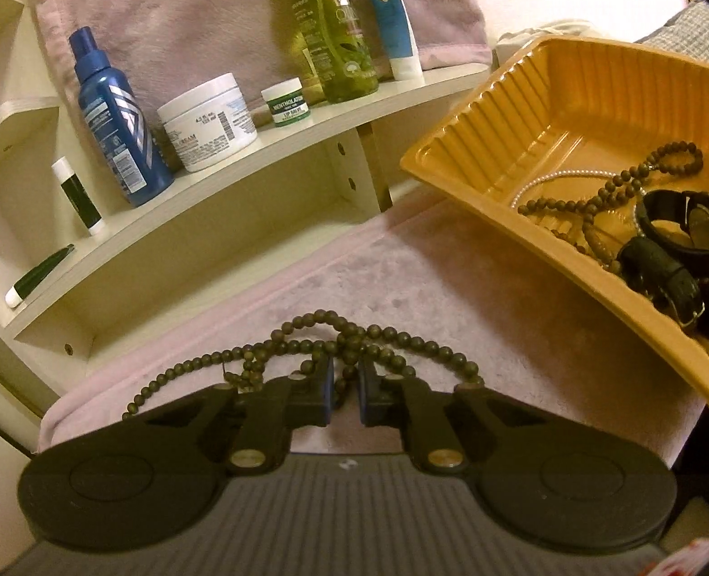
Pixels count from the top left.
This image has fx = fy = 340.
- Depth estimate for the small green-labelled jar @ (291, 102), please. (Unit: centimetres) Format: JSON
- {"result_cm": 21.6}
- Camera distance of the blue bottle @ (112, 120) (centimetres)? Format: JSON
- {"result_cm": 15.8}
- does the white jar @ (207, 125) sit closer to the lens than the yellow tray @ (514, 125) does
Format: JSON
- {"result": true}
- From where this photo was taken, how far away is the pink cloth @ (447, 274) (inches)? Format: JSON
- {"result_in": 7.7}
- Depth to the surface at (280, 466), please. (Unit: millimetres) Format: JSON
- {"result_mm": 57}
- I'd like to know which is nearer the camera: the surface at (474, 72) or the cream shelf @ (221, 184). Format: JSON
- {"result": "cream shelf @ (221, 184)"}
